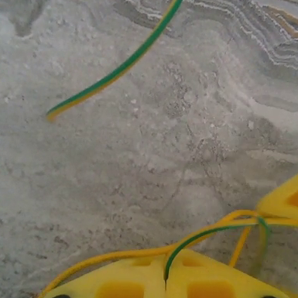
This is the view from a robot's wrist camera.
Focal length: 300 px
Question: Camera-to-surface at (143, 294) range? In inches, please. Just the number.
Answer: 2.6

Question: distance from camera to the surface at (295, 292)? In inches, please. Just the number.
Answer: 4.4

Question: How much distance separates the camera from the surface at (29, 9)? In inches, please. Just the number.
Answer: 3.0

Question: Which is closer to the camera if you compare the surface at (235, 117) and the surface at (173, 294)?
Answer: surface at (173, 294)

